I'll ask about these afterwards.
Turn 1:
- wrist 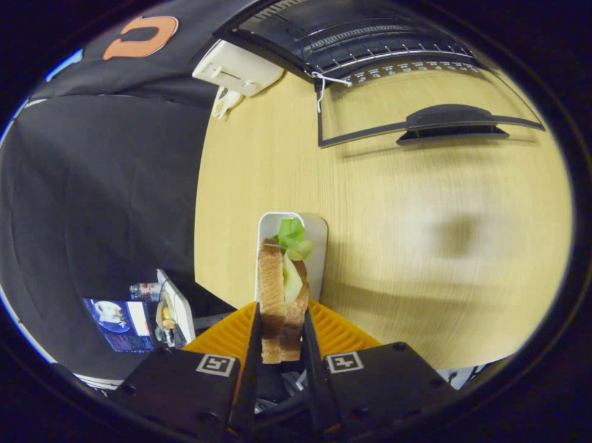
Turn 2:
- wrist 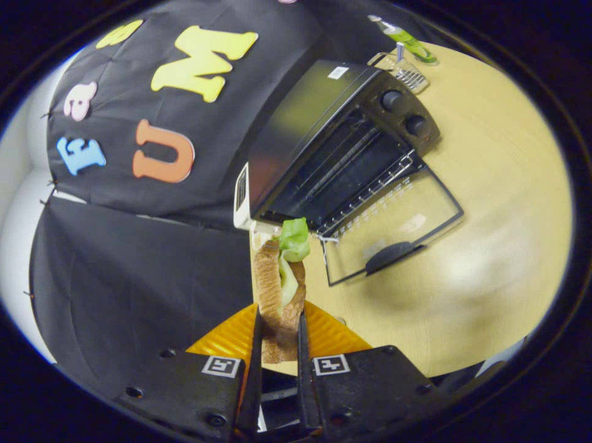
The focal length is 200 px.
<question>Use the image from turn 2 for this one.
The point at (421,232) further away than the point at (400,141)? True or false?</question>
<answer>true</answer>
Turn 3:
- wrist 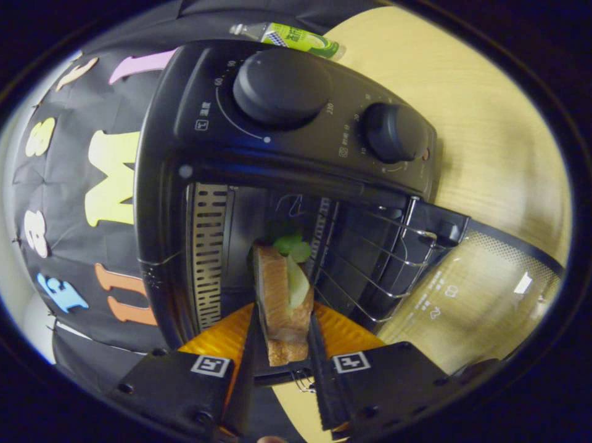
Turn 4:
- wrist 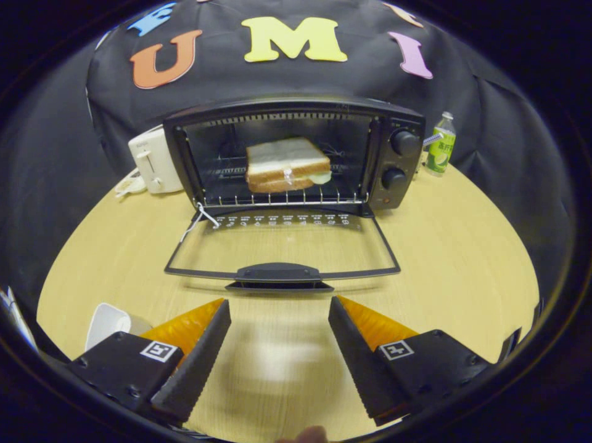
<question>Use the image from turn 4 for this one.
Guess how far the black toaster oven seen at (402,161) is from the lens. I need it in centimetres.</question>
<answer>22.8 centimeters</answer>
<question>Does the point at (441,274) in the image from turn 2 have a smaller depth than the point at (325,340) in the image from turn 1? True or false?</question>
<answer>false</answer>
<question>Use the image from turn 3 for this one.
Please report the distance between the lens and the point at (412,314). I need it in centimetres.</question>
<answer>13.0 centimeters</answer>
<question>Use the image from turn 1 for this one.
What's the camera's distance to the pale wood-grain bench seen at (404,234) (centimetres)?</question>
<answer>17.1 centimeters</answer>
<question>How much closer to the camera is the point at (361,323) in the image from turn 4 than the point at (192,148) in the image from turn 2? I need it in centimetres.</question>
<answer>49.3 centimeters</answer>
